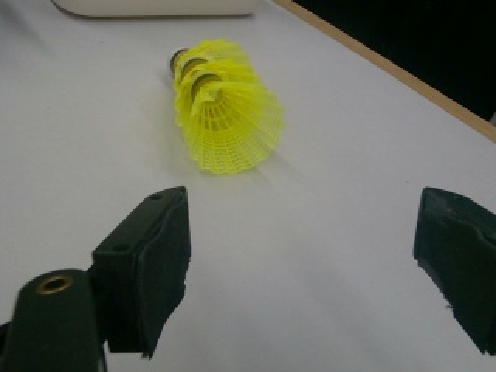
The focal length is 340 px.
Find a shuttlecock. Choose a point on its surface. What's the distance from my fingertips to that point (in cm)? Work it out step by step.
Where the fingertips would meet: pixel (300, 205), depth: about 11.2 cm
Shuttlecock: pixel (230, 112), depth: about 22.7 cm
Forward = object depth - fingertip depth = 22.7 - 11.2 = 11.5 cm
Right of the fingertips: about -3.8 cm
Down from the fingertips: about -5.6 cm
Straight-line distance = sqrt(forward^2 + right^2 + down^2) = sqrt(11.5^2 + (-3.8)^2 + (-5.6)^2) = 13.3 cm
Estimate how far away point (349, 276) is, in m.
0.194
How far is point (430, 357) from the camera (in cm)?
17.2
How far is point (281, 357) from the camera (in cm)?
15.4
